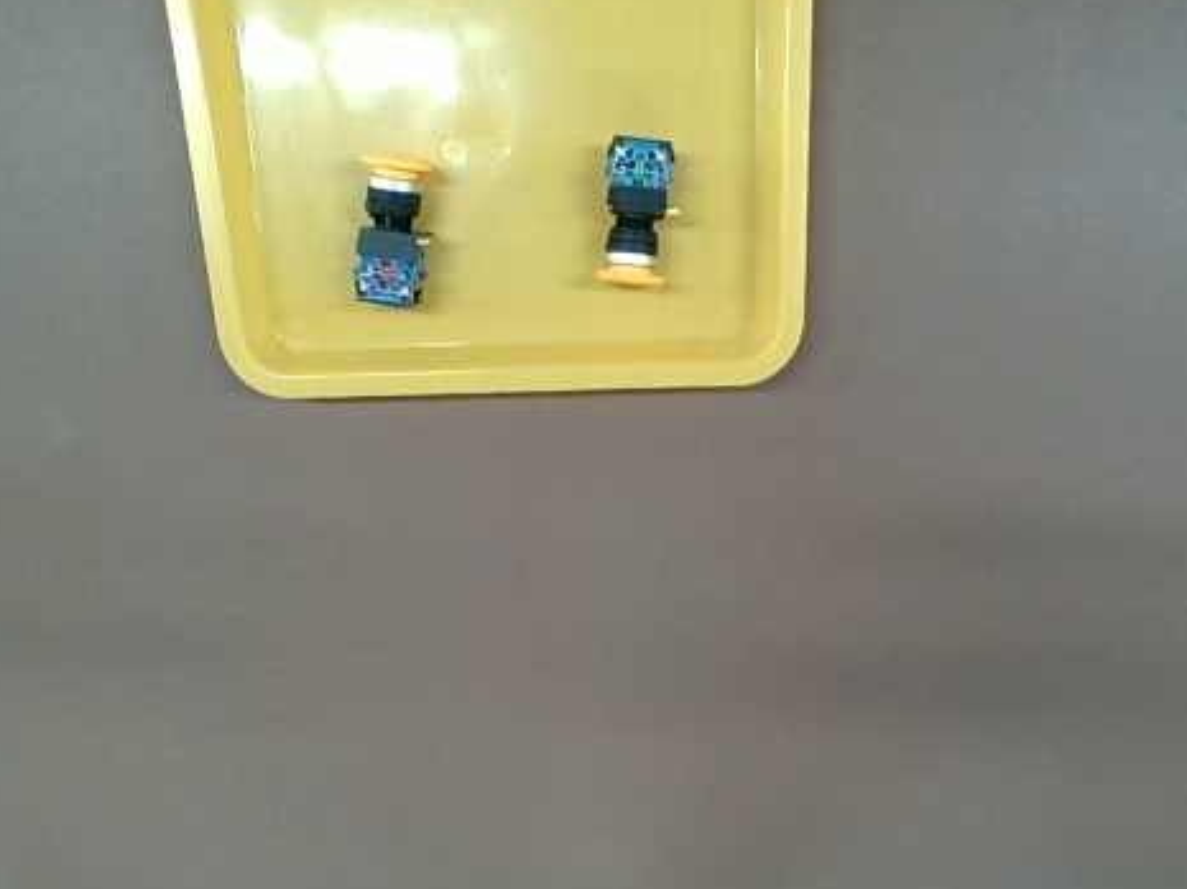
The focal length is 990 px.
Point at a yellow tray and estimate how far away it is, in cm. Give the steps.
Location: (499, 75)
Edge pixels: (195, 182), (805, 182)
Apparent span = 805 - 195 = 610 px
True span ≈ 33.5 cm
Distance = focal length * true span / apparent span = 990 * 33.5 / 610 = 54.4 cm
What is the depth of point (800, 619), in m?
0.650
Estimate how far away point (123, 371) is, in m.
0.594
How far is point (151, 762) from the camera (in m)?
0.681
